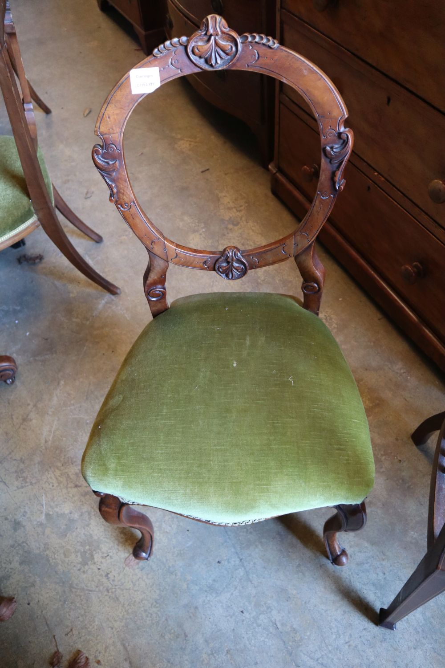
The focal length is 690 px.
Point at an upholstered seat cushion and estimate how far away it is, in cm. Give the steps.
Pixel: (232, 415)
Edge pixels: (94, 423), (362, 409)
Span in pixels = √((362 - 94)² + (423 - 409)²) = 268 px
Real span ≈ 44.1 cm
Depth = focal length × real span / span in pixels = 690 × 44.1 / 268 = 113.5 cm
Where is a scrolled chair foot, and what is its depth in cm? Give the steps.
Pixel: (129, 520)
Edge pixels: (100, 491), (152, 550)
Span in pixels = √((152 - 100)² + (550 - 491)²) = 79 px
Real span ≈ 14.4 cm
Depth = focal length × real span / span in pixels = 690 × 14.4 / 79 = 125.8 cm
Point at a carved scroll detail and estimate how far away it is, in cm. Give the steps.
Pixel: (109, 170)
Edge pixels: (99, 144), (121, 210)
Span in pixels = √((121 - 99)² + (210 - 144)²) = 70 px
Real span ≈ 11.4 cm
Depth = focal length × real span / span in pixels = 690 × 11.4 / 70 = 112.4 cm
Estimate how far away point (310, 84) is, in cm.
107.3
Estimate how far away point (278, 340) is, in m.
1.22
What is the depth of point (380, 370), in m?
1.71
